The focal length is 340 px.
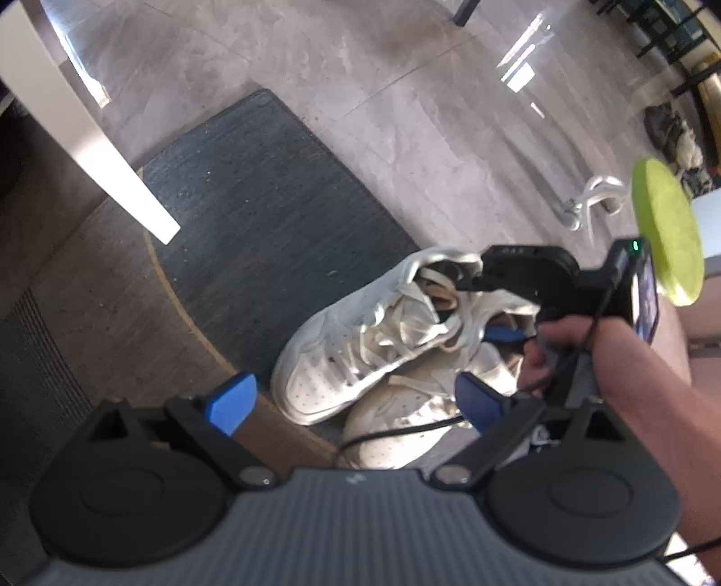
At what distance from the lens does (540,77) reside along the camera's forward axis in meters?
0.516

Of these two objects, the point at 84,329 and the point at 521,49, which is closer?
the point at 84,329

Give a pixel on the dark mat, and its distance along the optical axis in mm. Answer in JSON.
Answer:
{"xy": [253, 199], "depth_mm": 343}

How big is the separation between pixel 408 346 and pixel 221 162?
0.290m

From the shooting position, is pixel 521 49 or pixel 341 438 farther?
pixel 521 49

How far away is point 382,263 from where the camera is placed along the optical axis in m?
0.368

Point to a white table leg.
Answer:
[104,145]

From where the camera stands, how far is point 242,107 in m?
0.356

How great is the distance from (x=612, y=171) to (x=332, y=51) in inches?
24.33

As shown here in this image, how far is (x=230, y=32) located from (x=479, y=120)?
1.393ft

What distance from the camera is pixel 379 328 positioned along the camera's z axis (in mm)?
275

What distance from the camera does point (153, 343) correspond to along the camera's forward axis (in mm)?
310

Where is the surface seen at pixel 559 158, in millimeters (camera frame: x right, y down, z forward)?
(368, -261, 482)

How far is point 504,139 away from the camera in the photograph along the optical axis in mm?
451

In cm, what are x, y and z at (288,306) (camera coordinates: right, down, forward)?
(-6.9, 0.3, 34.0)

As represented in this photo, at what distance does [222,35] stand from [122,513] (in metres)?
0.589

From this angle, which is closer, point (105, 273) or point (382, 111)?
point (105, 273)

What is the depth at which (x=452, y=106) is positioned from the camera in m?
0.436

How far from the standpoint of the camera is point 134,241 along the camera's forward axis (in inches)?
12.23
